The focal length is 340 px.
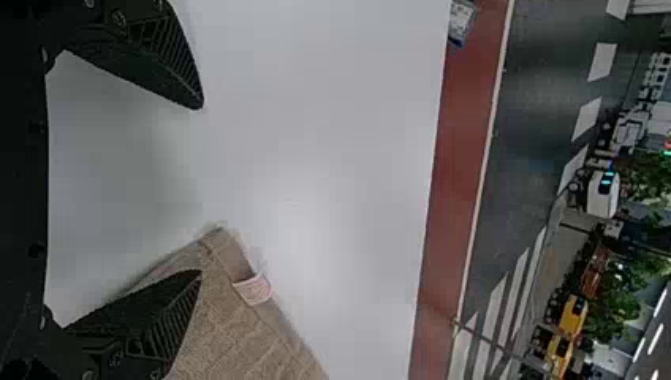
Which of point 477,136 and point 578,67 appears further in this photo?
point 578,67

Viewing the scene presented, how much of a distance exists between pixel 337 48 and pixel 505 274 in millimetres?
5108

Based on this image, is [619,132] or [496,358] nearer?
[496,358]

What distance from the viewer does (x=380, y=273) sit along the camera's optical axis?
390 mm

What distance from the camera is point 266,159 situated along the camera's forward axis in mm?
250

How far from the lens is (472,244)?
3218 millimetres

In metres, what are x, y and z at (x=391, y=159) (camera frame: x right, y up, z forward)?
(0.056, 0.030, 0.344)

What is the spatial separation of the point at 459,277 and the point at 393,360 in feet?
9.928

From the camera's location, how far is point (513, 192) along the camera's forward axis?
3.851 meters

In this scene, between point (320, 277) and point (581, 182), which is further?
point (581, 182)

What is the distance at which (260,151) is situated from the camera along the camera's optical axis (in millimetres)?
246

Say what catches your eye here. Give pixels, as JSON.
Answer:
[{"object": "towel", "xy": [238, 333]}]

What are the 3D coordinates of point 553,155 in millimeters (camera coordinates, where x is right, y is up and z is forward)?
(3130, 470, 4898)

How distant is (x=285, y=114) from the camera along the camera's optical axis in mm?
249

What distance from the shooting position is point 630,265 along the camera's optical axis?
11.066 m

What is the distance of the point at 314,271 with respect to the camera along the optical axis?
31.0 cm

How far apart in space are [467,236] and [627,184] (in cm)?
644.4

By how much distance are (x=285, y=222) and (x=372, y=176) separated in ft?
0.333
